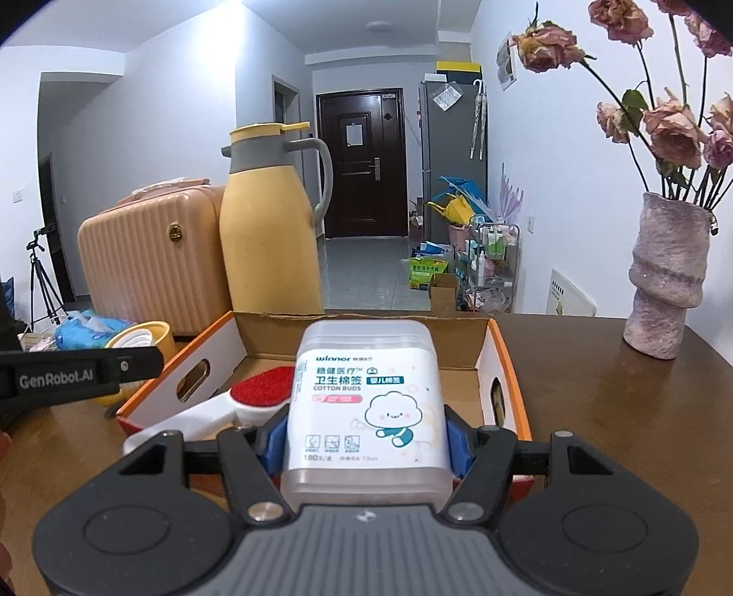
**Report the depth value at the brown table seen at [618, 412]. A rough figure will do.**
roughly 300 mm

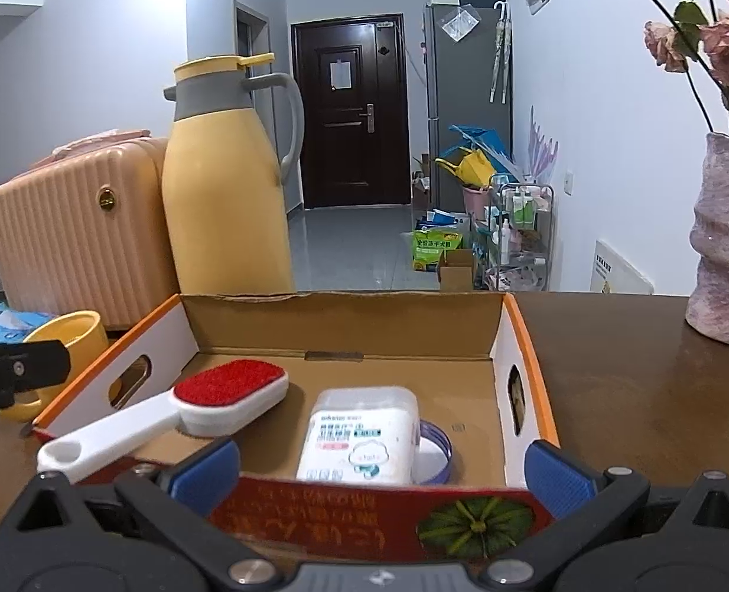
**Report the depth value at the spot at [625, 354]. A rough figure will do.**
roughly 391 mm

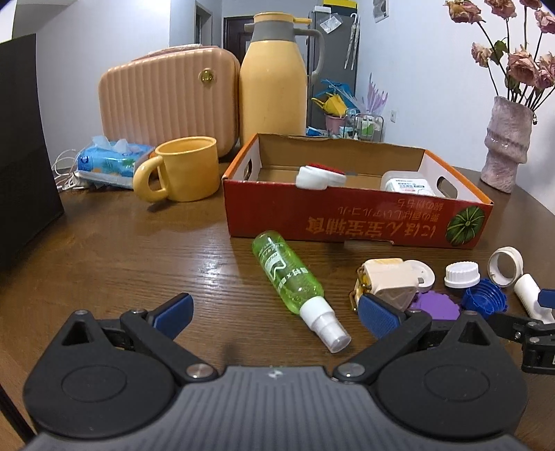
**Report the depth value at the red cardboard box seen at [346, 222]. A rough figure will do.**
roughly 265 mm

